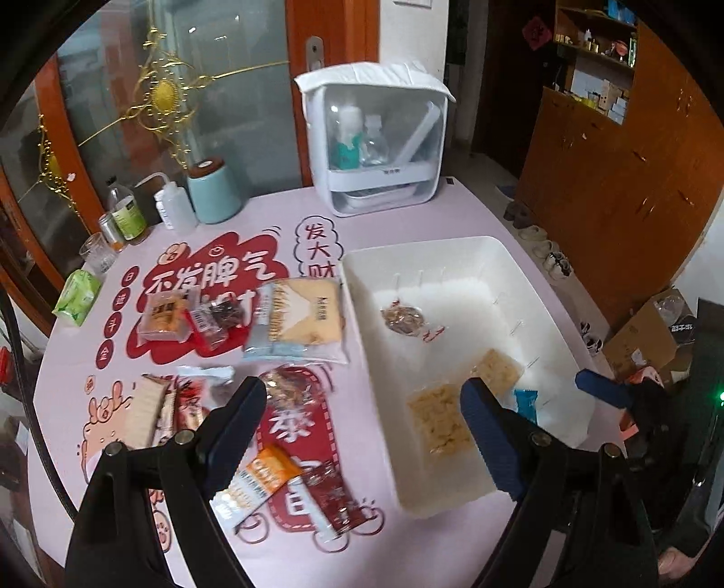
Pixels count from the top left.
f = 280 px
The distance between the camera and pixel x=369, y=158 comes out to 19 in.
The camera is separated from pixel x=580, y=199 by 50 in.
Seen from the camera, pixel x=501, y=174 lies at a depth of 91 in.
The camera is separated from pixel x=159, y=270 by 19 in.
